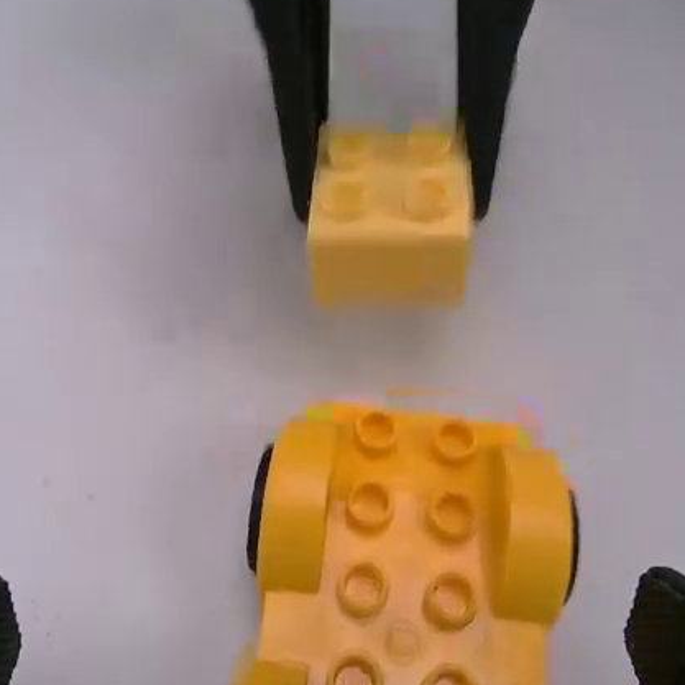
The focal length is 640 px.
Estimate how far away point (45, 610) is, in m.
0.135
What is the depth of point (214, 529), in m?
0.146
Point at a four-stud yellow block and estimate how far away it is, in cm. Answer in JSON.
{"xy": [390, 222], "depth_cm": 12.7}
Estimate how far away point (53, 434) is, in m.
0.159
